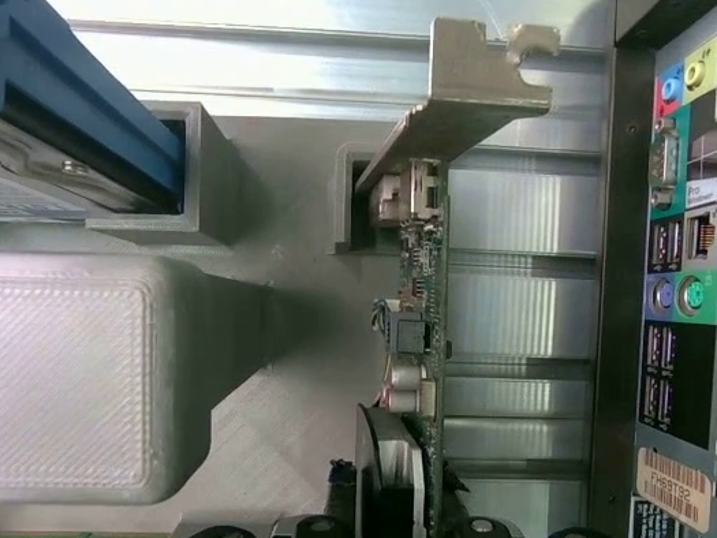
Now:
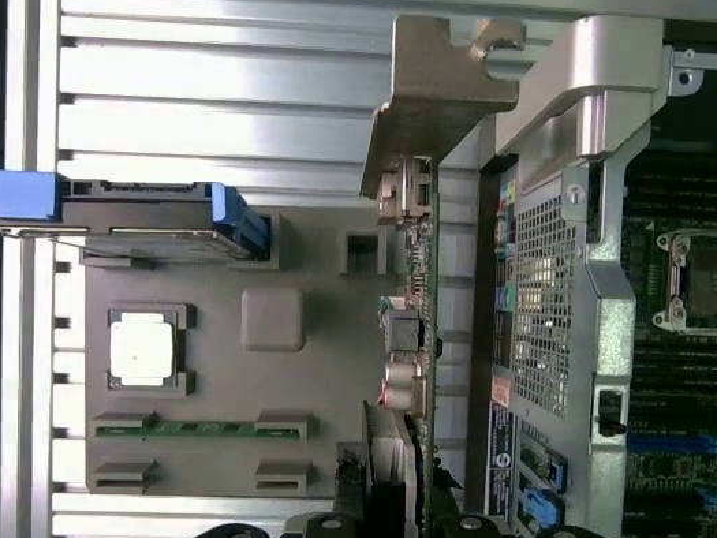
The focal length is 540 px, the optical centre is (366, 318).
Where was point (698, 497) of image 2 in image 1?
out of view
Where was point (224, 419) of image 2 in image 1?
[114, 532]
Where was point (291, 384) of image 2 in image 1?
[244, 463]
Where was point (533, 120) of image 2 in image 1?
out of view
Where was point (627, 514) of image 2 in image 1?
out of view
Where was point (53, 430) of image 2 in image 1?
out of view
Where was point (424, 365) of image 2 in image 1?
moved
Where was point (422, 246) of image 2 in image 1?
moved
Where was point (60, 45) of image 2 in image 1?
out of view
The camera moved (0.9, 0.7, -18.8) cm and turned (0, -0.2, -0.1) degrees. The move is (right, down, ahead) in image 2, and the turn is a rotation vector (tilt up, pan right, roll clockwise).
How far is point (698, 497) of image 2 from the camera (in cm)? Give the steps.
Match in image 1: out of view, so can't triangulate
Estimated depth: about 38.7 cm
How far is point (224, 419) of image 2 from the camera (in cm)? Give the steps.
Match in image 1: (114, 532)
Lens distortion: small
Corrected for the turn = (114, 532) rotated by (0, 0.2, 0.1) degrees = (116, 531)
Disparity in y = 531 - 419 = 112 px
Pixels from centre = 531 - 318 = 213 px
Depth = (focal length * move down - pixels from centre * move ahead) / disparity = (540 * 0.7 - 213 * (-18.8)) / 112 = (378 - (-4004.4)) / 112 = 4382.4 / 112 = 39.1 cm
